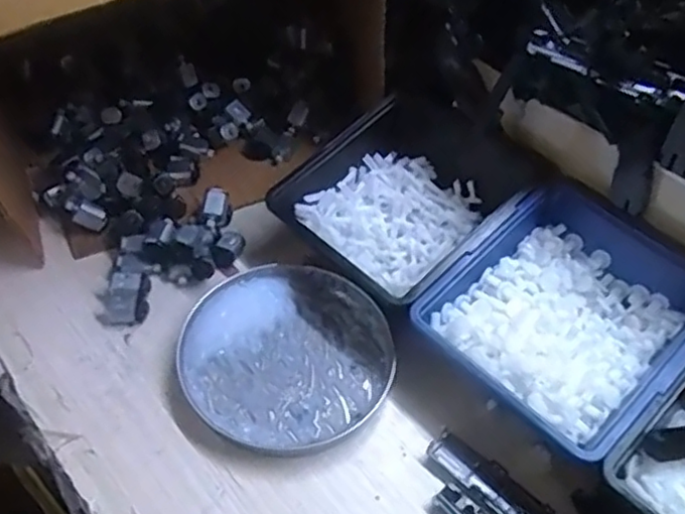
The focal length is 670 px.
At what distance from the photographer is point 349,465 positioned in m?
0.421

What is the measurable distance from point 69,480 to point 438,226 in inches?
12.40

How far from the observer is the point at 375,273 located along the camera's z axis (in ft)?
1.599

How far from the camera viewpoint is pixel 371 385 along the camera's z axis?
1.505 ft

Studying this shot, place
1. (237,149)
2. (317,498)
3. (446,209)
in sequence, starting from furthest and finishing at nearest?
(237,149)
(446,209)
(317,498)

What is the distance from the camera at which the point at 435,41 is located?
0.520 m

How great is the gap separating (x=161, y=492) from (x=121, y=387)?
3.10 inches

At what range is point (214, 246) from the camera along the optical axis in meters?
0.513

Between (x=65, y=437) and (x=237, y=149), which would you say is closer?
(x=65, y=437)

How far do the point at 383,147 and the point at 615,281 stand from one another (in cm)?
20.8

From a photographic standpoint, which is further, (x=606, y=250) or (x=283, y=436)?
(x=606, y=250)

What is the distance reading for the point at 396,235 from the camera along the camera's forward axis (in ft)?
1.702

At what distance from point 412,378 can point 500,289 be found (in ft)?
0.292

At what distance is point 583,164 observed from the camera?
49.0 cm

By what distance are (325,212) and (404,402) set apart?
15.9 cm

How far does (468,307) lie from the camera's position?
455 millimetres

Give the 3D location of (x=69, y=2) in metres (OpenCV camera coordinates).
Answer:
(-0.151, -0.141, 0.367)

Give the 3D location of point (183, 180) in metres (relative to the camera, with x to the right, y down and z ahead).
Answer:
(-0.133, -0.064, 0.556)

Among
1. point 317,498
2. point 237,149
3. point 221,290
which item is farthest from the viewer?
point 237,149

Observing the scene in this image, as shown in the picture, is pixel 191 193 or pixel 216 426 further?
pixel 191 193

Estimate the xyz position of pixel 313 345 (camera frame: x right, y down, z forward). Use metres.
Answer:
(-0.021, 0.063, 0.477)

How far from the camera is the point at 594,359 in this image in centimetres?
42.5

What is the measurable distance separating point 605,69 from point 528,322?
172 mm
